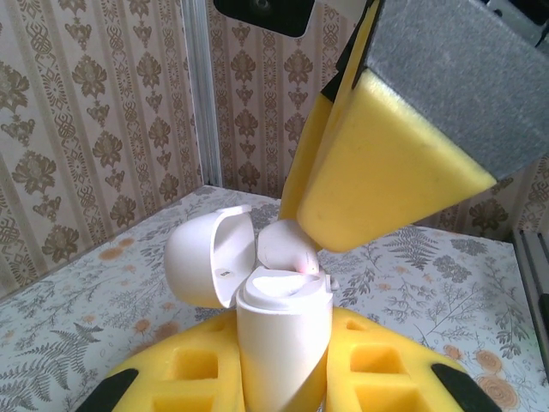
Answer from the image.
What's the range from the camera to the surface at (336, 26)? A rough figure will do. 0.66 m.
What's the range from the camera to the surface at (293, 266)? A rough figure will do. 0.09 m.
Determine the distance from the surface at (293, 266) to the surface at (58, 33). A rough figure will do. 0.65 m.
Let me know whether the surface at (253, 181) is farther from the camera than 2 m. No.
Given the surface at (407, 361) and the surface at (58, 33), return the one closer to the camera. The surface at (407, 361).
